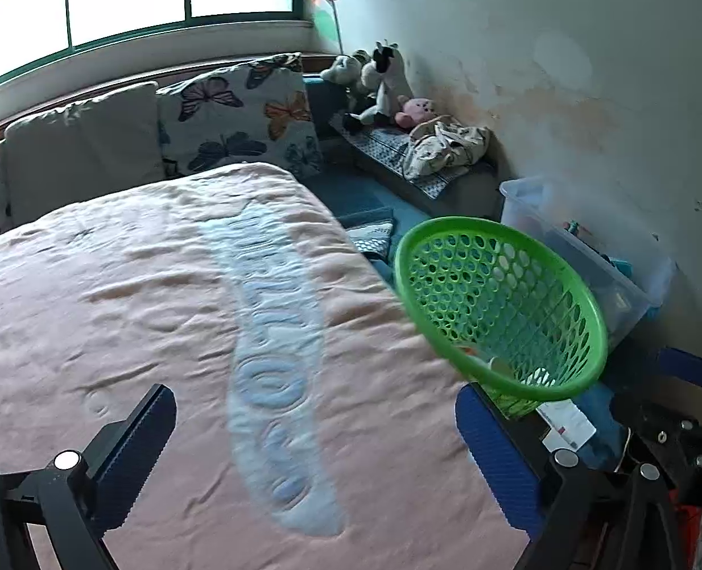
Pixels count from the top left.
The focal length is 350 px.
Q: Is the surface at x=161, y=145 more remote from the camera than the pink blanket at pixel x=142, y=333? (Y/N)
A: Y.
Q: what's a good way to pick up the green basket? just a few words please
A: grip it by the rim
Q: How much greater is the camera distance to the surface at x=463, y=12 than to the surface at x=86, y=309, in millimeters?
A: 589 mm.
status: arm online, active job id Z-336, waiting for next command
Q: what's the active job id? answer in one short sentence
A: the active job id is Z-336.
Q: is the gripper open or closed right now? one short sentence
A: the gripper is open.
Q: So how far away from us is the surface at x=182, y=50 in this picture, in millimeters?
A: 1389 mm.
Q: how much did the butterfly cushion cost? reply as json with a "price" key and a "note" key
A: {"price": null, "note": "can't tell the price from a photo"}
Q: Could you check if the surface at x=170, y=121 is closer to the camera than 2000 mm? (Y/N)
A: Y.
